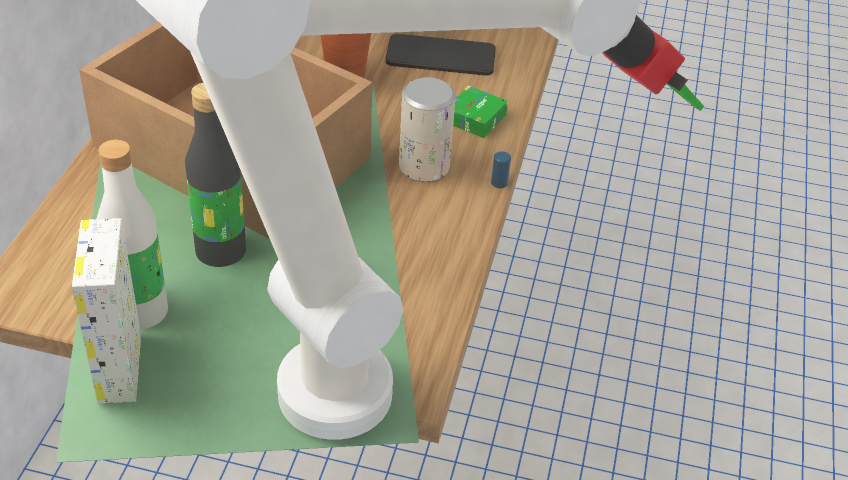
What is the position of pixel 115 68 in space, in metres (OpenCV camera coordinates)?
(-0.389, -0.216, 1.481)

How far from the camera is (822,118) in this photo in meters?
3.017

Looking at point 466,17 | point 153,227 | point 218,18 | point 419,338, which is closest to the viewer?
point 218,18

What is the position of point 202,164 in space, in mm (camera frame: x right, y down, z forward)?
(-241, -82, 1277)

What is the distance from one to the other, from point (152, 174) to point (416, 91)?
13.79 inches

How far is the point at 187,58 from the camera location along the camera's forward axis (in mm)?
1596

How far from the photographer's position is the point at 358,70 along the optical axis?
5.332ft

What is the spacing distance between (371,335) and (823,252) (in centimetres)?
179.0

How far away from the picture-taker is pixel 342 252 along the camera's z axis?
1.053 metres

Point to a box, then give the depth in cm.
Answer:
(478,111), 158.3 cm

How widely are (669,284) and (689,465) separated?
479 millimetres

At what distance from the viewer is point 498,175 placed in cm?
149.1

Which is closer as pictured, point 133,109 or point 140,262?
point 140,262

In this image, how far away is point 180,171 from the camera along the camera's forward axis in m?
1.443

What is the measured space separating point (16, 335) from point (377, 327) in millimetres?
439

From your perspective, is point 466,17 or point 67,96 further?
point 67,96

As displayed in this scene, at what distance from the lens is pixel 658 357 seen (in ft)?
7.838

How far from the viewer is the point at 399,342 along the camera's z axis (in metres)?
1.304
